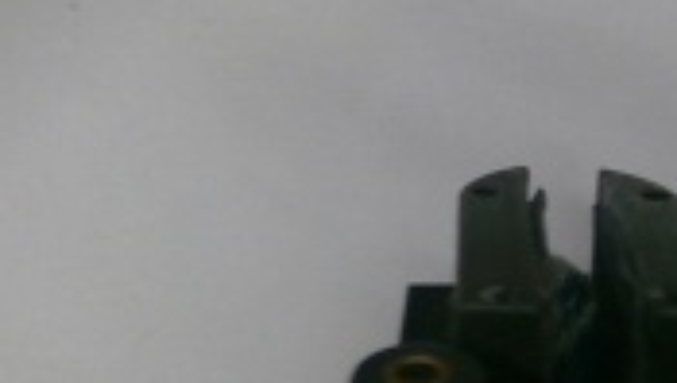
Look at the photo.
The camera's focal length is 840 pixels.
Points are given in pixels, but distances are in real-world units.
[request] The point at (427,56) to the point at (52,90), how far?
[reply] Estimated: 6.6 cm.
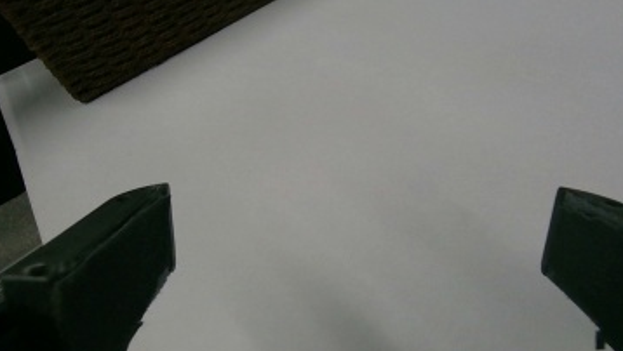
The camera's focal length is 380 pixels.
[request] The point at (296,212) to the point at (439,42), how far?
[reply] Estimated: 18.9 cm.
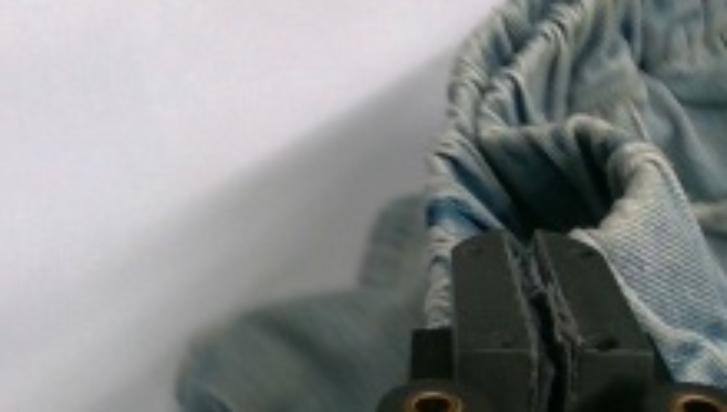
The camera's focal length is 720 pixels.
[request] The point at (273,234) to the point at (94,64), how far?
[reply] Estimated: 10.7 cm.
